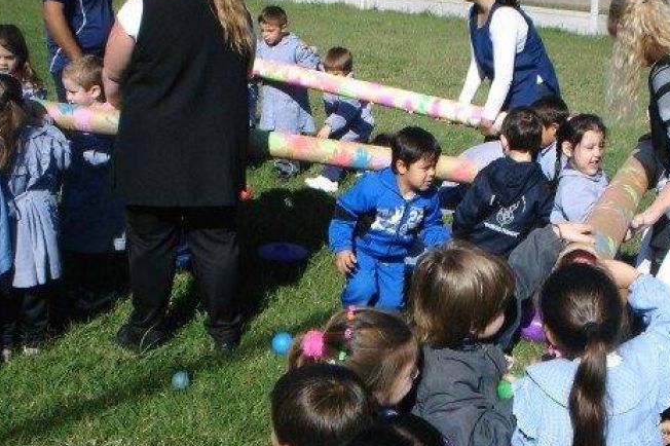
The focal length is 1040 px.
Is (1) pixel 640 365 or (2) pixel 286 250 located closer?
(1) pixel 640 365

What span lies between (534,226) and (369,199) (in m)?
0.90

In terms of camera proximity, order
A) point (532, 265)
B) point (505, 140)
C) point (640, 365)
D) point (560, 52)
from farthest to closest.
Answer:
point (560, 52)
point (505, 140)
point (532, 265)
point (640, 365)

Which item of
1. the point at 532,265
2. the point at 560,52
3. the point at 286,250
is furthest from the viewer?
the point at 560,52

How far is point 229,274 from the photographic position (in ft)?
17.0

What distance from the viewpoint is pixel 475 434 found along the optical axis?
3481mm

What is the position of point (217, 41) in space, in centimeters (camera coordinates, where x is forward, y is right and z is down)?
(469, -53, -82)

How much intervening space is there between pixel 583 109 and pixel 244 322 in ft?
22.7

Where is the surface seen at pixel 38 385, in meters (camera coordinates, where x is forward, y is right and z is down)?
(5.00, -1.41, 0.77)

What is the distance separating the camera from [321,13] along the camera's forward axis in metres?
20.0

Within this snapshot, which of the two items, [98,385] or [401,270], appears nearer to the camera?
[98,385]

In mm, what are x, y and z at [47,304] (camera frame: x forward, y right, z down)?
(5375, -1467, 417)

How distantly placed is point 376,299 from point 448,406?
234 cm

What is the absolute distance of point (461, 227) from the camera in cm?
559

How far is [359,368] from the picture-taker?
3.42 meters

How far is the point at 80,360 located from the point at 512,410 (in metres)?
2.58

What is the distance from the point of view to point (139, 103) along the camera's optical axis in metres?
4.74

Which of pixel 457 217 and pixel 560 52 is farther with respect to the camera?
pixel 560 52

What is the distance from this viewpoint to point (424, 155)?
5.37 m

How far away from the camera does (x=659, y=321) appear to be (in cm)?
326

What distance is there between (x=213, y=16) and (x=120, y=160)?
798mm

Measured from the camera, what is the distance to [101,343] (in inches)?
215

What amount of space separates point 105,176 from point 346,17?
14.2 m
